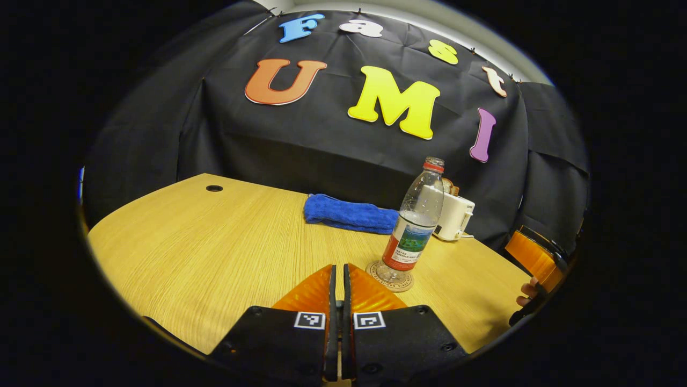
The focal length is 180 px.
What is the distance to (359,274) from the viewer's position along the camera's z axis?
0.123 m

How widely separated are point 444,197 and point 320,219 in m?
0.390

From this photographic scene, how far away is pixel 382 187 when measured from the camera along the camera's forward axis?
0.631 meters

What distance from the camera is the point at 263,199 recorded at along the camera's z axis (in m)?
0.475

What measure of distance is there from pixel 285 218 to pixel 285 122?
1.285 feet

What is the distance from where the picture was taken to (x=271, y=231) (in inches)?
12.29

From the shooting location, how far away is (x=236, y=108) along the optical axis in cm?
49.5

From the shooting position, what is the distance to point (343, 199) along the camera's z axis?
0.640m

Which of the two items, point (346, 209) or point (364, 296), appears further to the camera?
point (346, 209)

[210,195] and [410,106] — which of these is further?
[410,106]

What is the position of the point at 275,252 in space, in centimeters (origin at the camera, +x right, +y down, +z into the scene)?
(-10.9, 10.4, 25.0)

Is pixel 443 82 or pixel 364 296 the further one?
pixel 443 82

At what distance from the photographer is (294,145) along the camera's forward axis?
0.556 m

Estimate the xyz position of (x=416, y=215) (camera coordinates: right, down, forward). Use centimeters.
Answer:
(9.2, 2.7, 19.9)

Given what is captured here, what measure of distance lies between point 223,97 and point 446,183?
0.955m

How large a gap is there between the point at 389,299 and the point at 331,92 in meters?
0.684

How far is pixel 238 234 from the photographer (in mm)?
264
